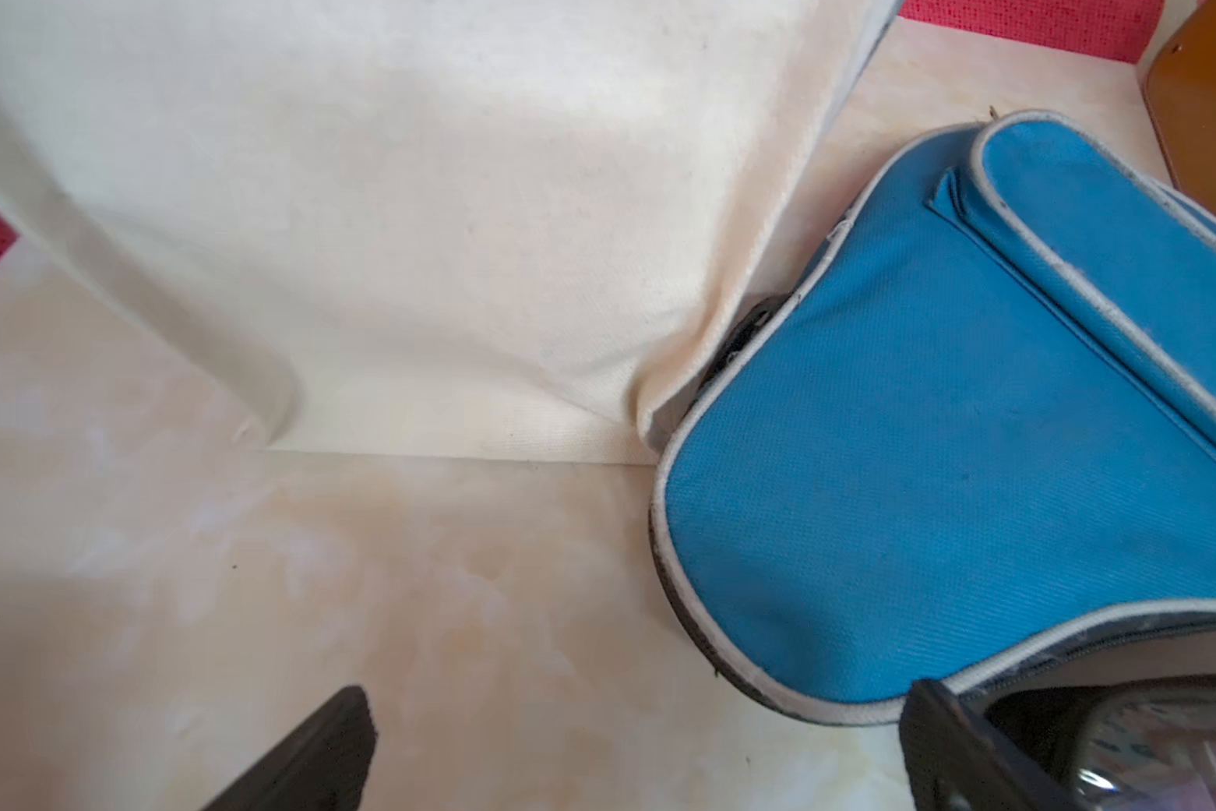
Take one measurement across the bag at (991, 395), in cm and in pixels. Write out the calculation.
Physical size: about 17.9 cm
Edge pixels: (922, 136), (1062, 658)
Size in the image = sqrt((1062 - 922)^2 + (658 - 136)^2) = 540 px
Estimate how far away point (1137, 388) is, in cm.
15.7
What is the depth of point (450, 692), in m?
0.140
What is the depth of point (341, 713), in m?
0.086
